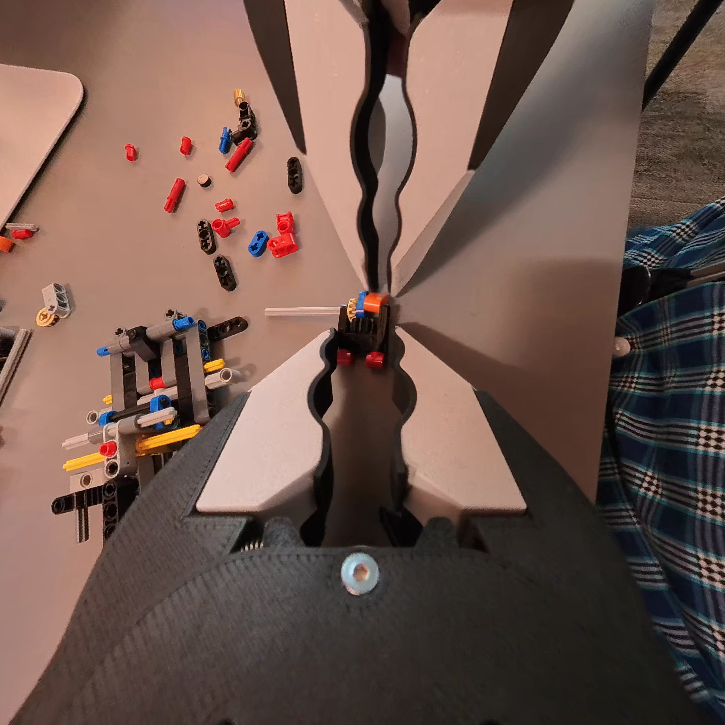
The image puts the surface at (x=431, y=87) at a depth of 9 centimetres.
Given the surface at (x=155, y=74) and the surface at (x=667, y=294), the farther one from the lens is the surface at (x=155, y=74).
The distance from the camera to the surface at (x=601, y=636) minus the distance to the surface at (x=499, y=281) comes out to -11 centimetres.
